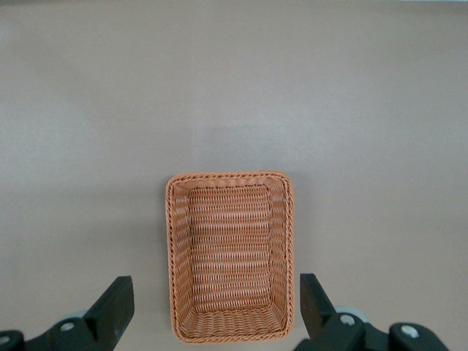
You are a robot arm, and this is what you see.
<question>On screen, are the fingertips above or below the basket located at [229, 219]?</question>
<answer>Below.</answer>
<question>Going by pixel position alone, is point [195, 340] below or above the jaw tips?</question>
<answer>Below.</answer>
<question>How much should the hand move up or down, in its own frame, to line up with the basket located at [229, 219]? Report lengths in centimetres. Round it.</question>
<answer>8 centimetres down.</answer>
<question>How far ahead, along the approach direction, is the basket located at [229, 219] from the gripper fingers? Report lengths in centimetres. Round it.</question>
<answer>43 centimetres.</answer>
